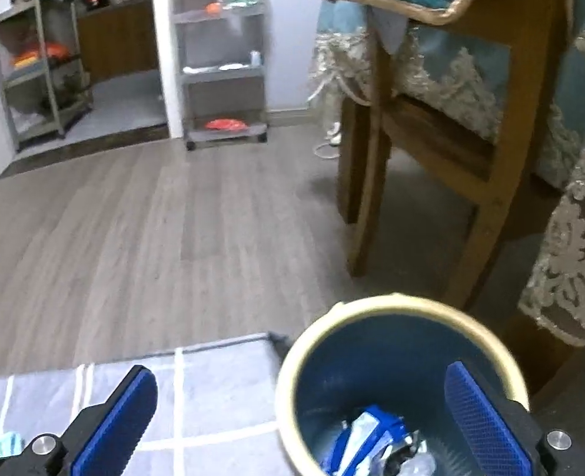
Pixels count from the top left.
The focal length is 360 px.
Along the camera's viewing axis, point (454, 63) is 421 millimeters out.
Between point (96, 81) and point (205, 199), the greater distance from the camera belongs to point (96, 81).
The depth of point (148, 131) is 1702 millimeters.
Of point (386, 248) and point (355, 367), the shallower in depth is point (355, 367).
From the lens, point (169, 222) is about 1033 millimeters away.
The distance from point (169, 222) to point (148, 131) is 915 millimeters.
